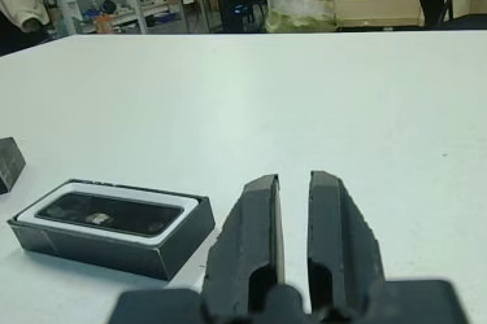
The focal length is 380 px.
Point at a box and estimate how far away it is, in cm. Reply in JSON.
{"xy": [101, 223], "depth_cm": 21.2}
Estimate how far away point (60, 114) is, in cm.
44.3
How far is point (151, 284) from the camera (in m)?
0.199
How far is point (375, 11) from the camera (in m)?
2.588
